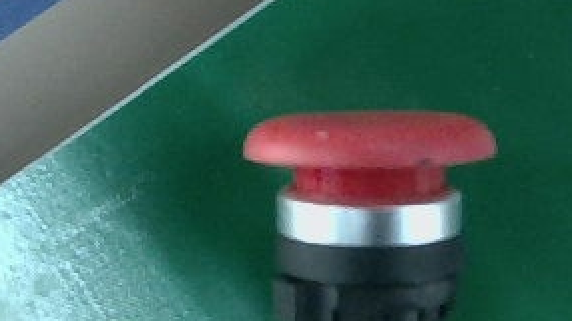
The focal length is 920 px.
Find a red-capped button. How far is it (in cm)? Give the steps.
Position in the image: (361, 158)
Endpoints: (248, 158), (485, 158)
Size in the image = 485 − 248 = 237 px
True size ≈ 3.8 cm
Distance = focal length × true size ÷ size in the image = 920 × 3.8 ÷ 237 = 14.8 cm
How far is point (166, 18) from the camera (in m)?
0.244
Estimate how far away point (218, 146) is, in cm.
17.4
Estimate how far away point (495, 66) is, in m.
0.173
